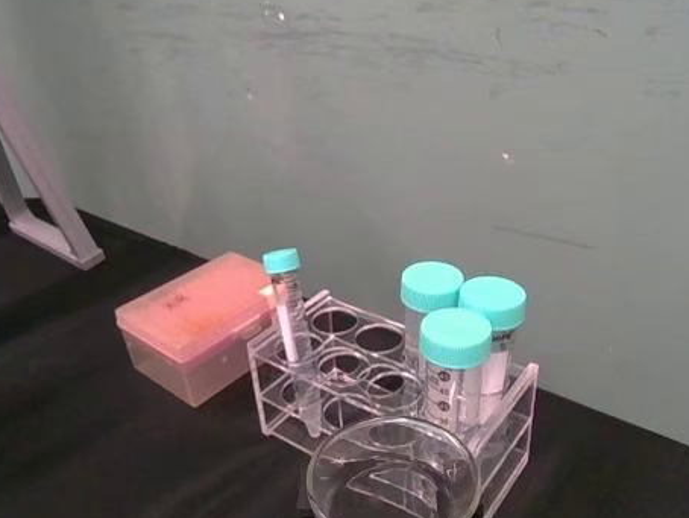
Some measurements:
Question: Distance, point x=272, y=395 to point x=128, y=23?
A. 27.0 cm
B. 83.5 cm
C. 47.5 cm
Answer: B

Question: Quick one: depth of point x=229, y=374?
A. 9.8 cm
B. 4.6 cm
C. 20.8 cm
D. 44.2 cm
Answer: D

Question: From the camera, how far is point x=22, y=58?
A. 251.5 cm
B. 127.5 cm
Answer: B

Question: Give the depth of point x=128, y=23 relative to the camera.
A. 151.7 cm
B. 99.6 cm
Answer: B

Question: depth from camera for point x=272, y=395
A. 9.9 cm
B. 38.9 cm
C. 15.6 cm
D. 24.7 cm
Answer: B

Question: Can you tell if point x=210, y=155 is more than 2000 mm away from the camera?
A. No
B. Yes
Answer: A

